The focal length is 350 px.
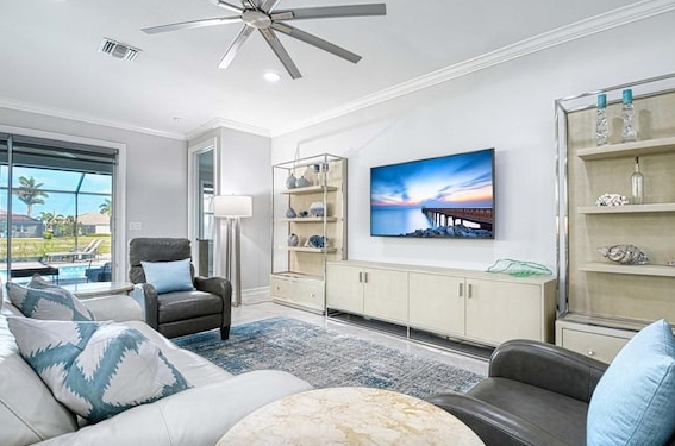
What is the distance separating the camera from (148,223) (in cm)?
563

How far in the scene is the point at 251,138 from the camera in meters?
5.57

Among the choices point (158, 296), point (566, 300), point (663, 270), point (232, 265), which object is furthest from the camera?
point (232, 265)

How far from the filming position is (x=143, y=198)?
559cm

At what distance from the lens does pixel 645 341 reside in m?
1.04

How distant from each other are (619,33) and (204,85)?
384 centimetres

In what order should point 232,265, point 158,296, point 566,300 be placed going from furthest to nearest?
point 232,265 → point 158,296 → point 566,300

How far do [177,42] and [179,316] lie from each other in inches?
92.5

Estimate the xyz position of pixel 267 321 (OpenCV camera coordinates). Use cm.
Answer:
(-80, 113, 410)

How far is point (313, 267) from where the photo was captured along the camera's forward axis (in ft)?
16.6

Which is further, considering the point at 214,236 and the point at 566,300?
the point at 214,236

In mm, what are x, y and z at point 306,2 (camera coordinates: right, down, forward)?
(-218, -1571, 2519)

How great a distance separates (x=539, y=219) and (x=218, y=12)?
9.99 ft

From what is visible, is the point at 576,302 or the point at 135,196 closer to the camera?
the point at 576,302

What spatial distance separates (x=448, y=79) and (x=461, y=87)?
17 cm

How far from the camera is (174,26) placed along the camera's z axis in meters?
2.07

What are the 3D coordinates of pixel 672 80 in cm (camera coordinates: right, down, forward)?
(231, -99, 236)

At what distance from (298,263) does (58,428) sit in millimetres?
4436

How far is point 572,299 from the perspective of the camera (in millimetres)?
2724

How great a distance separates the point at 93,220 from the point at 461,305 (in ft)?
17.0

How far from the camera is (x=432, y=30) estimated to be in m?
2.81

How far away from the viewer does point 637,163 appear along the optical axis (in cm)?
240

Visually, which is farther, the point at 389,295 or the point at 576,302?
the point at 389,295
